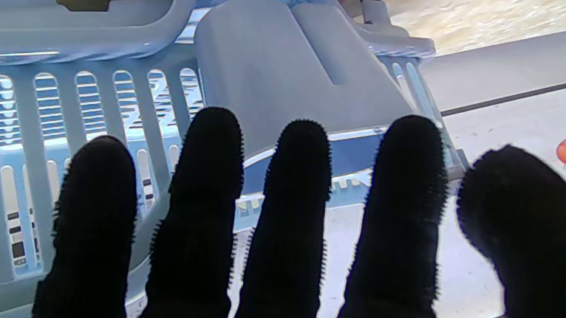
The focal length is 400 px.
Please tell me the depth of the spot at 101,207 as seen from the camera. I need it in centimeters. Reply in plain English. The z-distance from the camera to the spot at 101,207 is 8.2 cm.
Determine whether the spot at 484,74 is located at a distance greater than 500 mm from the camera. Yep.
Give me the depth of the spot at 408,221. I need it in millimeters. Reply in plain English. The spot at 408,221 lies at roughly 97 mm from the camera.
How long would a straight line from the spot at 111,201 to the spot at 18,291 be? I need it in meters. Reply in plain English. Taking depth into account, the spot at 111,201 and the spot at 18,291 are 0.127 m apart.
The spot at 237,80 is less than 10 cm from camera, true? Nope.
